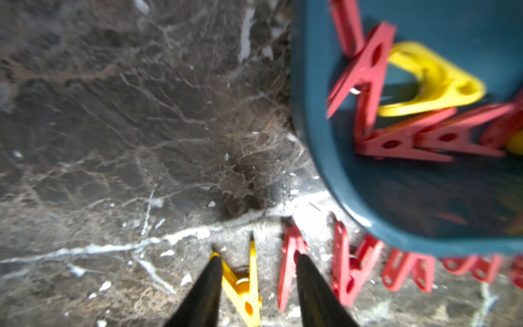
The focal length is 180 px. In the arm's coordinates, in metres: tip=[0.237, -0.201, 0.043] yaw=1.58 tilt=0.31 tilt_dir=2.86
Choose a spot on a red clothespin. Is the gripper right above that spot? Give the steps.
Red clothespin: at (295, 245)
Spot straight below the gripper: (253, 229)
Offset right in the image ≈ 0.026 m
Offset up in the image ≈ -0.004 m
Image right, in the arm's axes = (cos(yaw), sin(yaw)) = (cos(1.58), sin(1.58)) = (-0.009, 1.000)
Image up, in the arm's axes = (-sin(yaw), cos(yaw)) = (-1.000, -0.009)
Move = offset right * image right + offset up * image up = 0.026 * (-0.009, 1.000) + (-0.004) * (-1.000, -0.009) = (0.004, 0.026) m
Target = tip + move = (0.237, -0.201) + (0.004, 0.026) = (0.241, -0.175) m
Distance to move = sqrt(0.004^2 + 0.026^2) = 0.026 m
Lined up (within 0.02 m)? 0.026 >= 0.02, so no
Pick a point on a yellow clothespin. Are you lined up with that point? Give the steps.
Yellow clothespin: at (449, 87)
Spot straight below the gripper: (253, 229)
Offset right in the image ≈ 0.103 m
Offset up in the image ≈ 0.083 m
Image right, in the arm's axes = (cos(yaw), sin(yaw)) = (cos(1.58), sin(1.58)) = (-0.009, 1.000)
Image up, in the arm's axes = (-sin(yaw), cos(yaw)) = (-1.000, -0.009)
Move = offset right * image right + offset up * image up = 0.103 * (-0.009, 1.000) + 0.083 * (-1.000, -0.009) = (-0.084, 0.102) m
Target = tip + move = (0.237, -0.201) + (-0.084, 0.102) = (0.153, -0.099) m
Distance to move = sqrt((-0.084)^2 + 0.102^2) = 0.132 m
Lined up (within 0.02 m)? 0.132 >= 0.02, so no
